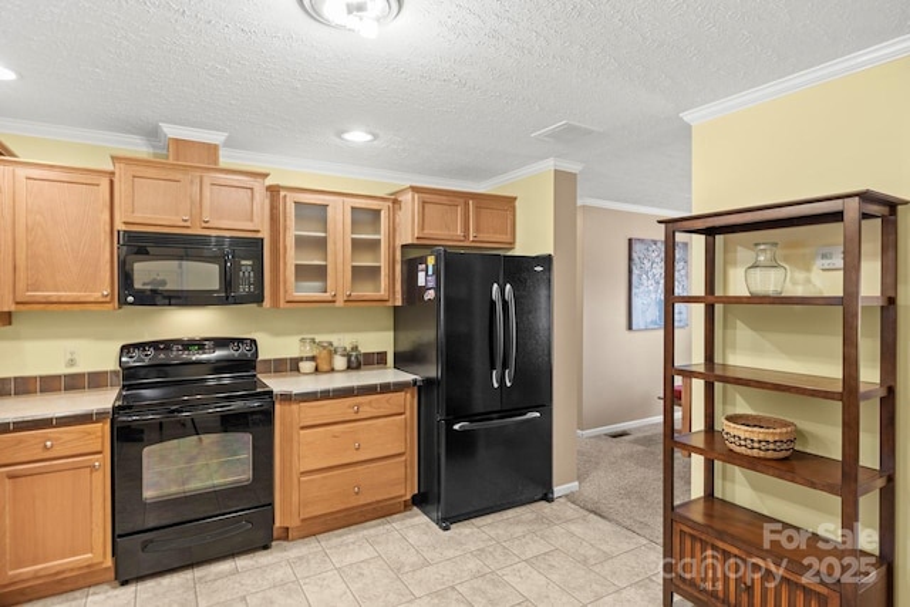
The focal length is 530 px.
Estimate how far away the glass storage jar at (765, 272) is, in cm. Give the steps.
Endpoints: (765, 242), (765, 295)
Actual size ≈ 23.8 cm
Size in pixels = 295 - 242 = 53 px
Depth = focal length × actual size / size in pixels = 530 × 23.8 / 53 = 238.0 cm
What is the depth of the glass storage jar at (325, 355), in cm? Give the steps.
Endpoints: (324, 341), (324, 372)
Actual size ≈ 23.1 cm
Size in pixels = 372 - 341 = 31 px
Depth = focal length × actual size / size in pixels = 530 × 23.1 / 31 = 394.9 cm
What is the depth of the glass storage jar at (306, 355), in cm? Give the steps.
Endpoints: (306, 336), (306, 374)
Actual size ≈ 27.4 cm
Size in pixels = 374 - 336 = 38 px
Depth = focal length × actual size / size in pixels = 530 × 27.4 / 38 = 382.2 cm
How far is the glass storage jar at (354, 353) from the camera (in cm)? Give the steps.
Endpoints: (354, 340), (355, 369)
Actual size ≈ 22.1 cm
Size in pixels = √((355 - 354)² + (369 - 340)²) = 29 px
Depth = focal length × actual size / size in pixels = 530 × 22.1 / 29 = 403.9 cm
